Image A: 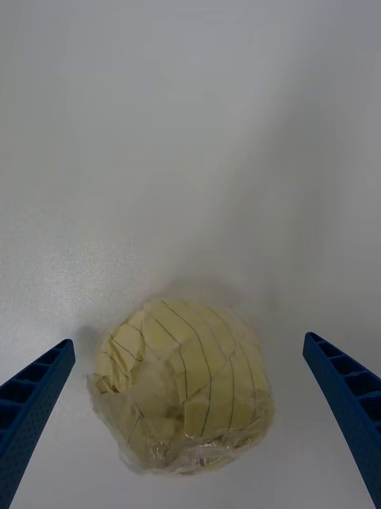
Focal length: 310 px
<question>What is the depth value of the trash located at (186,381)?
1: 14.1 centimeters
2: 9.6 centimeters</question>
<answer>2: 9.6 centimeters</answer>
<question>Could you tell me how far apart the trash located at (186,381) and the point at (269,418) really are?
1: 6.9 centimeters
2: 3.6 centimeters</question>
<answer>2: 3.6 centimeters</answer>
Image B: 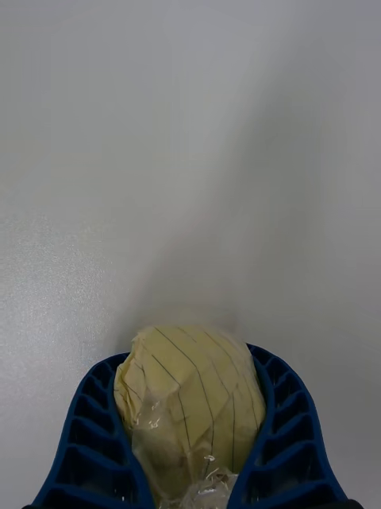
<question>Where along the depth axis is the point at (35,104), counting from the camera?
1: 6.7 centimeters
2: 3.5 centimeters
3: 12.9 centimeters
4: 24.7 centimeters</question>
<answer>3: 12.9 centimeters</answer>
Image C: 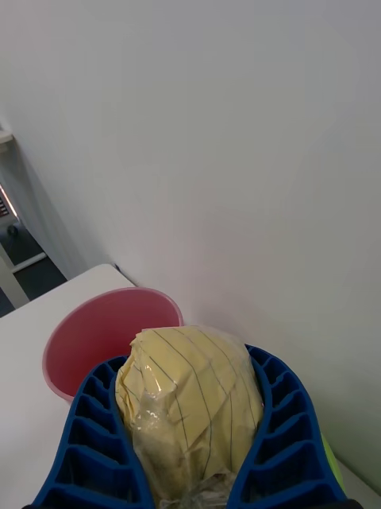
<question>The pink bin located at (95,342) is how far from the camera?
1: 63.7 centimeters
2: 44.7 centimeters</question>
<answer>2: 44.7 centimeters</answer>
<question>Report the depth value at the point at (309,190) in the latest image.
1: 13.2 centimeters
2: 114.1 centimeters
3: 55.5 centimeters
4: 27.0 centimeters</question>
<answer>4: 27.0 centimeters</answer>
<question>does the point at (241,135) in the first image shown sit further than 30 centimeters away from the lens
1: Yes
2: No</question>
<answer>2: No</answer>
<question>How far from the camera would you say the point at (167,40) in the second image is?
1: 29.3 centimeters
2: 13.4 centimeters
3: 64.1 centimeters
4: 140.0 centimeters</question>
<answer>2: 13.4 centimeters</answer>
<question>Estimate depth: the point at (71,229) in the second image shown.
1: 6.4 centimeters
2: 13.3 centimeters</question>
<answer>2: 13.3 centimeters</answer>
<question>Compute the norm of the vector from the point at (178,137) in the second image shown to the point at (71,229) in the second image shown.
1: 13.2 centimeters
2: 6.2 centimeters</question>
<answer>2: 6.2 centimeters</answer>
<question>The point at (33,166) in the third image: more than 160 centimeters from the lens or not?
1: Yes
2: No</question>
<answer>2: No</answer>
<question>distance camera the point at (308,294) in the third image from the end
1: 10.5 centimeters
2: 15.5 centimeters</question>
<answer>2: 15.5 centimeters</answer>
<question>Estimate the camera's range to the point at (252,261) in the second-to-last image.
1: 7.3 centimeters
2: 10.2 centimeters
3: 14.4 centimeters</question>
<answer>3: 14.4 centimeters</answer>
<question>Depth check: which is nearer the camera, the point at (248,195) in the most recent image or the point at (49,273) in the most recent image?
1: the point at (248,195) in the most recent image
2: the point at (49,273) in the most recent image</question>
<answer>1: the point at (248,195) in the most recent image</answer>
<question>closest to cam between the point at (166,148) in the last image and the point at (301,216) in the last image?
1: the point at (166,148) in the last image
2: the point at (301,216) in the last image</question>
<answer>2: the point at (301,216) in the last image</answer>
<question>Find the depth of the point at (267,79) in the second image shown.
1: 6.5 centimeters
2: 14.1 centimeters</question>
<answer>2: 14.1 centimeters</answer>
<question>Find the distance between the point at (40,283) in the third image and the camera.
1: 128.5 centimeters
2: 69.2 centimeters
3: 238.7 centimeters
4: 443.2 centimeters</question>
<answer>3: 238.7 centimeters</answer>
